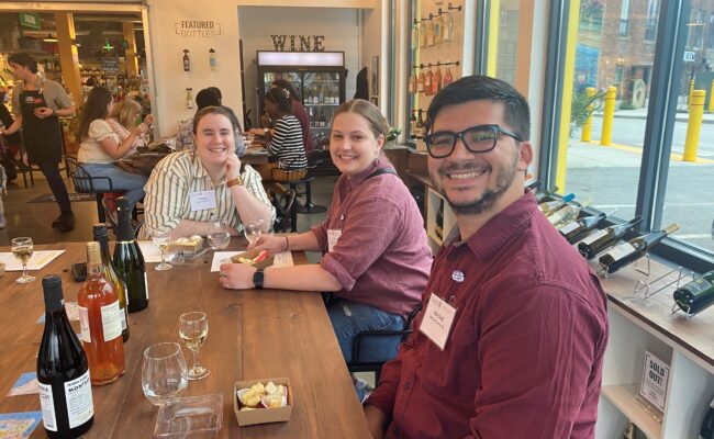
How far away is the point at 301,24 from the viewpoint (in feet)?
29.8

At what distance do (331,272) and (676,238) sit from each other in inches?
62.1

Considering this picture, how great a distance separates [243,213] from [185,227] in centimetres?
28

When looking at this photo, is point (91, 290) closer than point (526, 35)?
Yes

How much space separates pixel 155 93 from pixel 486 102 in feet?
24.9

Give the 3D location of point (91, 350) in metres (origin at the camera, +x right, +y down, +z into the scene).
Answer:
(-0.63, 0.31, 1.28)

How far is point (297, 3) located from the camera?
317 inches

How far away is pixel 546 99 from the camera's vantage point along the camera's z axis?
3439 millimetres

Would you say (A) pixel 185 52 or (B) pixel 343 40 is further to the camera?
(B) pixel 343 40

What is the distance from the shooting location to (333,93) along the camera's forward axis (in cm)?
921

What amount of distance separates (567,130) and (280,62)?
631 centimetres

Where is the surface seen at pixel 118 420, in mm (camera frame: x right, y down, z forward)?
(-506, 427, 1138)

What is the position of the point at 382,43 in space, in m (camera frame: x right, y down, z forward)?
(0.36, -2.49, 7.59)

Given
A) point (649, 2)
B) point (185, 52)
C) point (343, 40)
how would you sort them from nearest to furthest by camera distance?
point (649, 2), point (185, 52), point (343, 40)

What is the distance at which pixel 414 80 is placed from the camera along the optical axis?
6047mm

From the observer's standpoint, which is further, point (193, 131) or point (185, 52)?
point (185, 52)

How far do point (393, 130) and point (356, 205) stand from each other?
183 inches

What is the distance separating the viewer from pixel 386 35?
7578 mm

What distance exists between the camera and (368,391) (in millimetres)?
1934

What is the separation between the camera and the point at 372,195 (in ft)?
6.57

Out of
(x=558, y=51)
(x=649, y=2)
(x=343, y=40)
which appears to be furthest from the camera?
(x=343, y=40)

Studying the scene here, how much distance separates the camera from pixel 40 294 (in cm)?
182

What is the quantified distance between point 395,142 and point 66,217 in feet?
12.8
